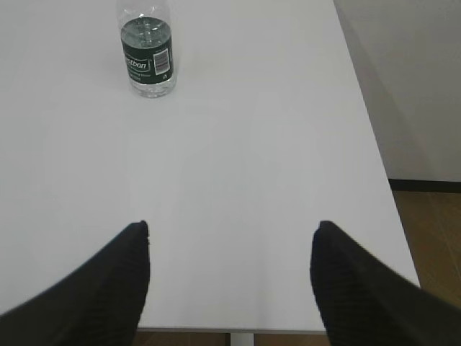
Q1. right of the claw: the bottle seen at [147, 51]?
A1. nope

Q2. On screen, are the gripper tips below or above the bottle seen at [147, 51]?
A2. below

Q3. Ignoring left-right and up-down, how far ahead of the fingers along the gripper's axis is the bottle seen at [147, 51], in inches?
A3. 12.8 in

